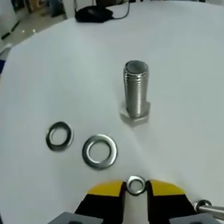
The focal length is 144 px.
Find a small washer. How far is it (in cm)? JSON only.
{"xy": [136, 185], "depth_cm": 12.3}
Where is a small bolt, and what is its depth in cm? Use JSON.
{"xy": [216, 210], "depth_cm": 7.5}
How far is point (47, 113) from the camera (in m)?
0.166
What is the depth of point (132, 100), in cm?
12.6
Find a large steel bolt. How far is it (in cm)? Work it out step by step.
Pixel: (136, 92)
Endpoints: (124, 90), (147, 90)
Size in the image = 147 − 124 = 23 px
Actual size ≈ 1.8 cm
Depth = focal length × actual size / size in the image = 144 × 1.8 / 23 = 11.3 cm
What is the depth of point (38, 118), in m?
0.162
